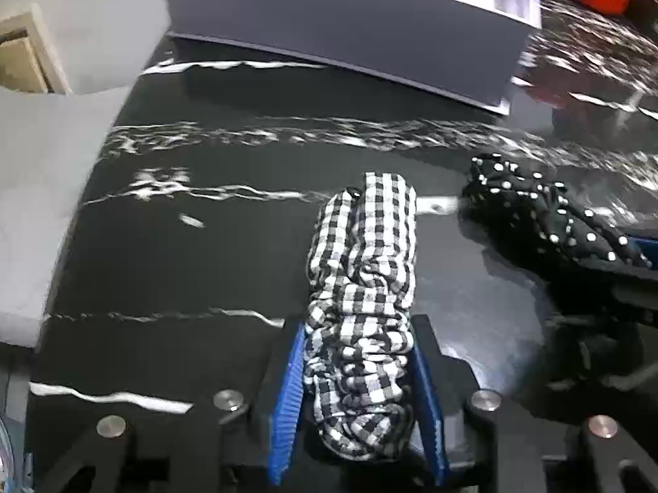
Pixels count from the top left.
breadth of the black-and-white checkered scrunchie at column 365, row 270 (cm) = 3
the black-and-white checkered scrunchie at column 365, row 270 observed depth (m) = 0.12
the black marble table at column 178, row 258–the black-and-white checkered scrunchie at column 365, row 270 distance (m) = 0.08
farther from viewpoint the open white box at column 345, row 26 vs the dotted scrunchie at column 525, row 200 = open white box
